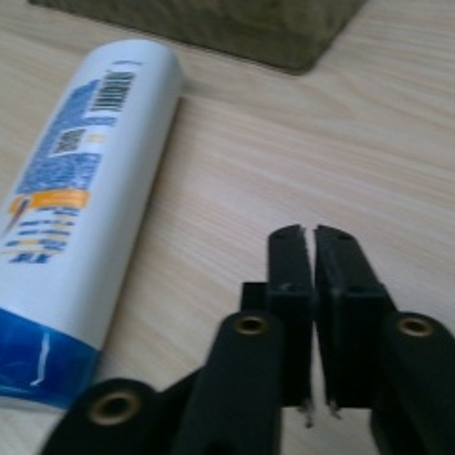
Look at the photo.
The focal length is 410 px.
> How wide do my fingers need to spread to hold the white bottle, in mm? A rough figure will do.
It measures about 52mm.
